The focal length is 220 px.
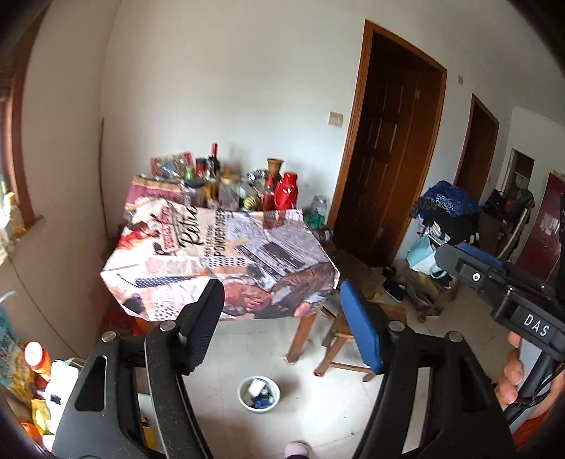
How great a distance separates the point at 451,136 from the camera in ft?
4.607

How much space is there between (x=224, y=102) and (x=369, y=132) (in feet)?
5.218

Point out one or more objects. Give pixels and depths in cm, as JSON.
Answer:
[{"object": "printed cloth", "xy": [219, 254], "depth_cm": 69.9}, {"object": "small white bowl", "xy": [260, 394], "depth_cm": 79.8}]

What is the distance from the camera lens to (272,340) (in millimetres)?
1199

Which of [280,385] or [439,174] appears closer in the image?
[280,385]

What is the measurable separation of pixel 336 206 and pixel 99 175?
63.29 inches

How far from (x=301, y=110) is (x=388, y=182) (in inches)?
47.99

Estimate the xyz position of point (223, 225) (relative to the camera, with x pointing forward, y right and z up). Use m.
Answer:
(0.864, -0.241, 0.006)

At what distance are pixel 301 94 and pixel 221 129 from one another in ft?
1.612

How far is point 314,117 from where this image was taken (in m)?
1.158

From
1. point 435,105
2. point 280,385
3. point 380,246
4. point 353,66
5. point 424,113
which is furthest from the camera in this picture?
point 380,246

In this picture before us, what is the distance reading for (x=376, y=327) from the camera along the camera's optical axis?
3.49 inches

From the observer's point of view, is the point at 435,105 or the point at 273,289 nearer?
the point at 273,289

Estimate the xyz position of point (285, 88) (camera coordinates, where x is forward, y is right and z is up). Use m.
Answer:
(1.037, 0.016, 0.773)

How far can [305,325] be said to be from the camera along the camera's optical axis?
2.842 feet

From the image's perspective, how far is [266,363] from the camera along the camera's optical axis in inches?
41.46

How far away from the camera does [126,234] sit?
0.674 m

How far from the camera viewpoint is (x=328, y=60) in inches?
38.58
